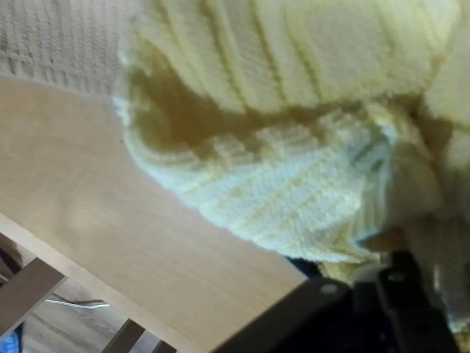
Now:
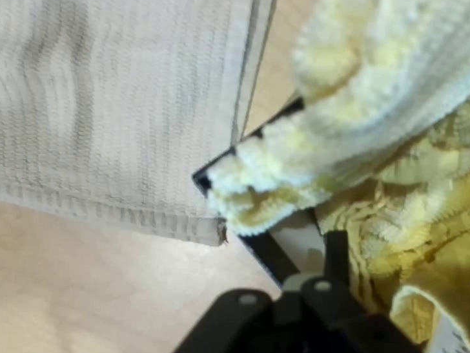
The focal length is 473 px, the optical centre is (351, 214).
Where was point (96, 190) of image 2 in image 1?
hidden
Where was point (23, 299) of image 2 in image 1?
[108, 205]
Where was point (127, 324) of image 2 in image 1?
[206, 240]
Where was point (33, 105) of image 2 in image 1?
[138, 9]
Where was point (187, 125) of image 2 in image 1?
hidden
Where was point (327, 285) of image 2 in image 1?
on the gripper
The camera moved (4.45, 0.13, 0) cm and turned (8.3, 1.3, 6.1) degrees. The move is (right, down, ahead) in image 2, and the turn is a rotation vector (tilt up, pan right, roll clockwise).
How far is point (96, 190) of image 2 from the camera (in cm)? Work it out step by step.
Same point in image 1: hidden, so can't triangulate
Estimated depth ~ 26.5 cm
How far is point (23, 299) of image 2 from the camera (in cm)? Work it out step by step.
Same point in image 1: (108, 205)
Lens distortion: small
Without the rotation = (108, 205) rotated by (-8.3, -1.3, -6.1) degrees = (95, 301)
Parallax in x = 95 - 23 = 72 px
Pixels from centre = 95 - 351 = -256 px
Depth = (focal length * move right - pixels from centre * move ahead) / parallax = (473 * 4.45 - (-256) * 0) / 72 = (2104.85 - 0) / 72 = 2104.85 / 72 = 29.2 cm
